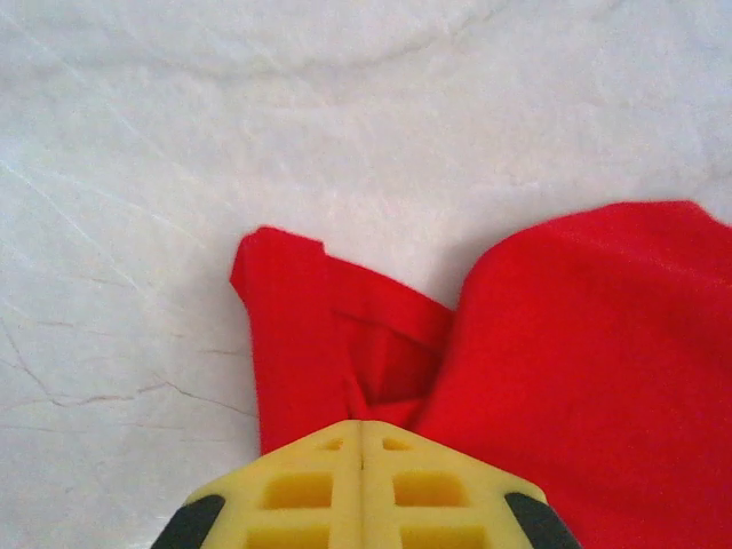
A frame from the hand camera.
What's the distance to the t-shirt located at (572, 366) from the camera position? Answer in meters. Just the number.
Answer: 0.180
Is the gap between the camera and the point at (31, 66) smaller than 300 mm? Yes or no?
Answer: Yes.
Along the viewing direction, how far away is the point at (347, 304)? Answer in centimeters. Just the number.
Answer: 18.0
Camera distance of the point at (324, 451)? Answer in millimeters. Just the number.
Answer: 77
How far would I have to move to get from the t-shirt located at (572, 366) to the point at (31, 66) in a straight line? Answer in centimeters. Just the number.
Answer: 22.9
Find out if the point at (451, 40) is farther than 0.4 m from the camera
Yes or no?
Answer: No.
